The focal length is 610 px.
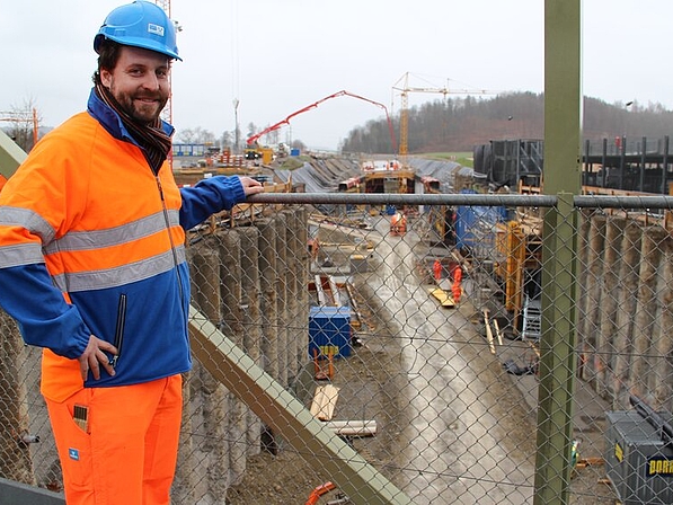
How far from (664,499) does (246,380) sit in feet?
29.9

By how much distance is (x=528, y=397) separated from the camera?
15.6 m

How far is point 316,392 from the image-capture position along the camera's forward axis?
15.0 meters

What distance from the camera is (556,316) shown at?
2530 millimetres

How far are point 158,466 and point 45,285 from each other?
83cm

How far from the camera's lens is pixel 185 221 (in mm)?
2583

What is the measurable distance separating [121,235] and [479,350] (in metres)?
16.4

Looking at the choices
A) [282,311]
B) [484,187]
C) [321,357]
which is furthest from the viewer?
[484,187]

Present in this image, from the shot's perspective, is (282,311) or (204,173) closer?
(282,311)

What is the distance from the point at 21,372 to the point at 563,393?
642 centimetres

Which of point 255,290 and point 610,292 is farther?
point 610,292

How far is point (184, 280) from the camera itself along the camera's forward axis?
2.32 meters

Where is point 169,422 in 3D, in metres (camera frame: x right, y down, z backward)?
(-0.61, 0.62, -2.24)

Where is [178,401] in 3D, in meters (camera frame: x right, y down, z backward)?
(-0.59, 0.56, -2.27)

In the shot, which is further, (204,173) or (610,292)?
(204,173)

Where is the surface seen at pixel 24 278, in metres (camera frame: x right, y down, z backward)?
(-0.91, 0.08, -1.79)

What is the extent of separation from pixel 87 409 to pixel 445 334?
18.2 meters

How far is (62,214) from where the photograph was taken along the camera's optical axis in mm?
1863

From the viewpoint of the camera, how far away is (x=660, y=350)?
513 inches

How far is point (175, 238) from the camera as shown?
7.36 ft

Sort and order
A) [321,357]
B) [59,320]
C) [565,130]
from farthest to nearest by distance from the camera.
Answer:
[321,357] → [565,130] → [59,320]

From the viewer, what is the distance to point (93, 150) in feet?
6.43

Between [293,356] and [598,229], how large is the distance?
28.9 ft
